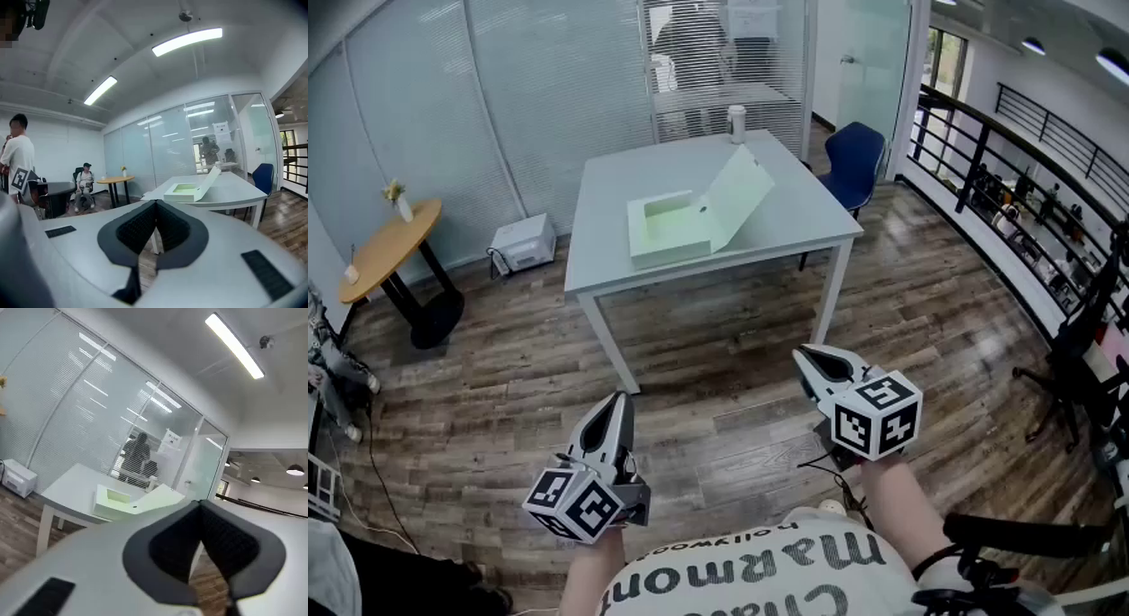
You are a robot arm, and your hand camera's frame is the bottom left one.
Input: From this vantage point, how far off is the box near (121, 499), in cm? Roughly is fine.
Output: 93
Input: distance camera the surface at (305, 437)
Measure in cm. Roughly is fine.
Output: 135
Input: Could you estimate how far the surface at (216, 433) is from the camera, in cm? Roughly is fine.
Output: 272
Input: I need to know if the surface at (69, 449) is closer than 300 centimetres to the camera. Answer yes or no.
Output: yes
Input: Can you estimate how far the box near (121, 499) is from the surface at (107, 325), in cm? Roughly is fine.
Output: 257
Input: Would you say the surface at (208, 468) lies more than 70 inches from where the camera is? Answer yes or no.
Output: yes
